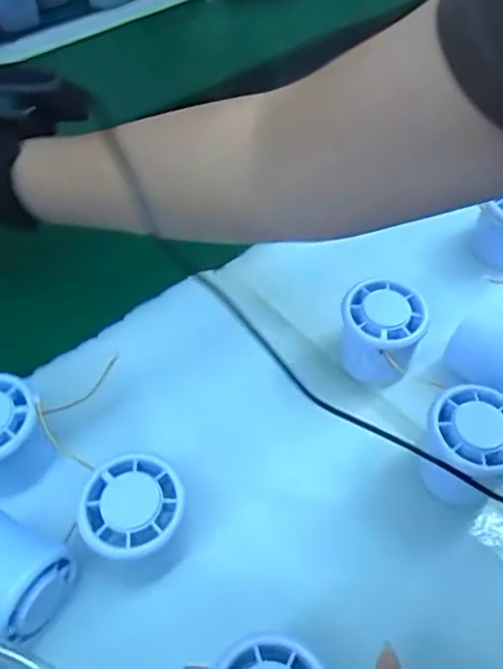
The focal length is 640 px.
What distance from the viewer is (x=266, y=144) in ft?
0.96

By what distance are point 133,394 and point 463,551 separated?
23.1 centimetres

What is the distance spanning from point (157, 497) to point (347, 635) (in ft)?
0.42

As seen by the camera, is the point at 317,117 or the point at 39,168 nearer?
the point at 317,117

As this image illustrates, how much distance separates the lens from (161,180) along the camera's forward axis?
337mm

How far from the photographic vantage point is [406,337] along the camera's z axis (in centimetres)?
40.7

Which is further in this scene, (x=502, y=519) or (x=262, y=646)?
(x=502, y=519)

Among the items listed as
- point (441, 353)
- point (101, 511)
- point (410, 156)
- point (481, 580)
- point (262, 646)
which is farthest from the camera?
point (441, 353)

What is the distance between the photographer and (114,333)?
47.2 cm

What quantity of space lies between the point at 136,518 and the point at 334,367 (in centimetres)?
18.7

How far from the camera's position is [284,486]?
41.0 cm

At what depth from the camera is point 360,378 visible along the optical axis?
0.46 m

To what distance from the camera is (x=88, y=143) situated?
0.35 m

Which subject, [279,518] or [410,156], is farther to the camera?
[279,518]

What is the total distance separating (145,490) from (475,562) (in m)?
0.20

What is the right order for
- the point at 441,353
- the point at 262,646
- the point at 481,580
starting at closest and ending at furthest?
1. the point at 262,646
2. the point at 481,580
3. the point at 441,353

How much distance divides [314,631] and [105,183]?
0.27 m

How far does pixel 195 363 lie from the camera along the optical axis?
0.46 m

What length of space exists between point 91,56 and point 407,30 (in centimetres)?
63.7

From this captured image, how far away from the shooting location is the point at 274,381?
1.495ft

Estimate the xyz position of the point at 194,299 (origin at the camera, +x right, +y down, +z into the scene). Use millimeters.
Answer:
(-44, -27, 485)

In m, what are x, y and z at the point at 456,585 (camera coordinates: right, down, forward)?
(0.117, 0.143, 0.376)

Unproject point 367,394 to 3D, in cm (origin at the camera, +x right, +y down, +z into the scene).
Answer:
(8.1, 4.1, 44.7)
